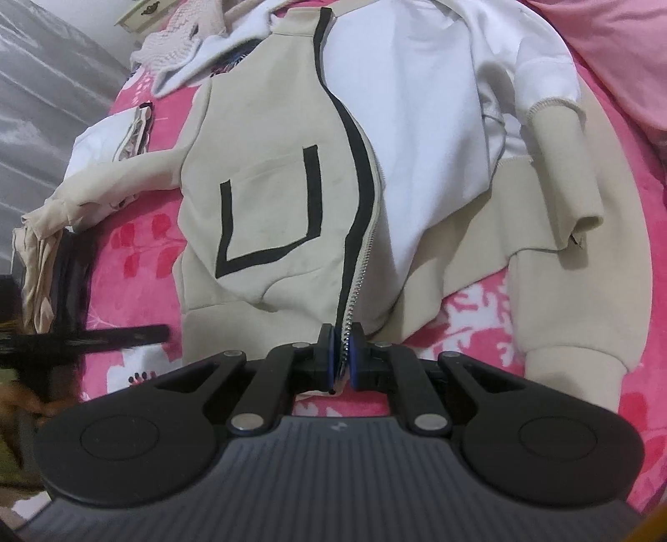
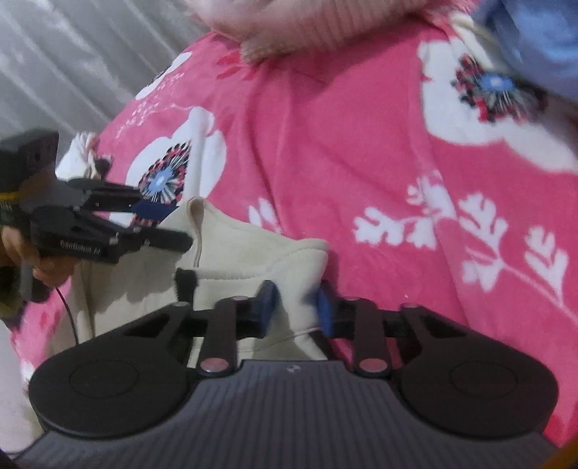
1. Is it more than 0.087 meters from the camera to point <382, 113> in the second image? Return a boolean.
true
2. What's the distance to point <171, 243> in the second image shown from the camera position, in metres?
0.184 meters
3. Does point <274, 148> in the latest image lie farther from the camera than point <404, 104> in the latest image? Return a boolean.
true
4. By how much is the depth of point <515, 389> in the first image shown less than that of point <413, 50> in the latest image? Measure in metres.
0.153 meters
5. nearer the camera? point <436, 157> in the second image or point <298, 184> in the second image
point <436, 157> in the second image
